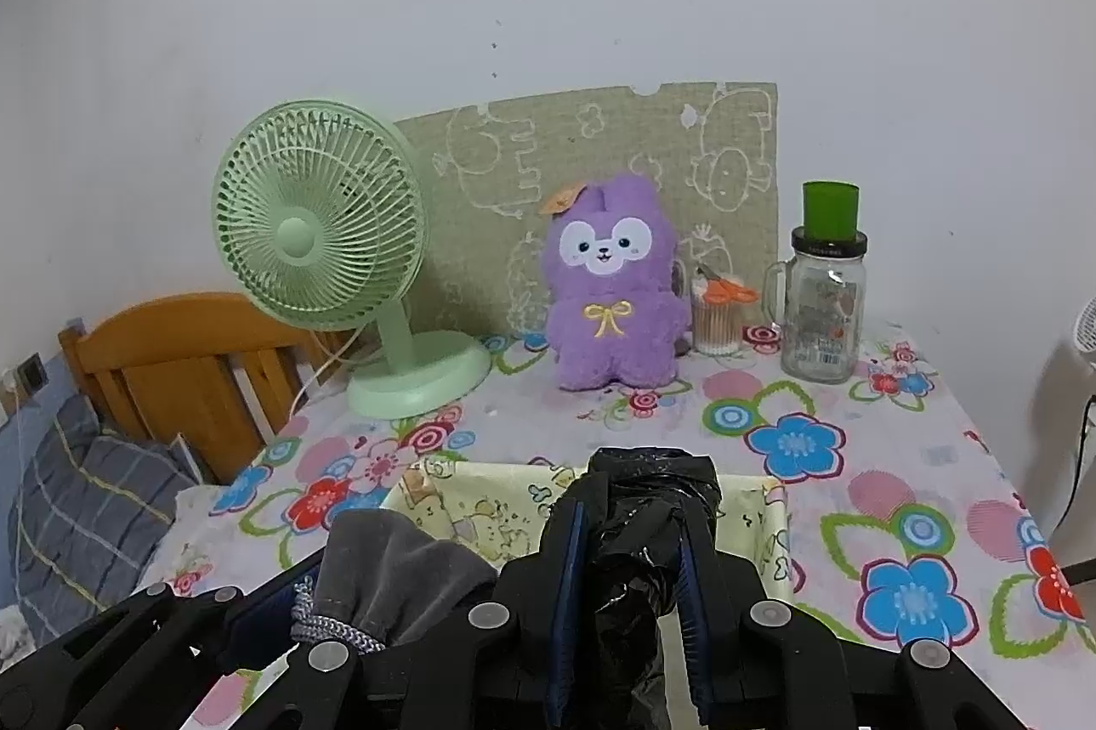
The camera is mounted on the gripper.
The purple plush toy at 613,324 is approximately 118 mm in width.
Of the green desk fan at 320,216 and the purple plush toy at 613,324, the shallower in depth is the green desk fan.
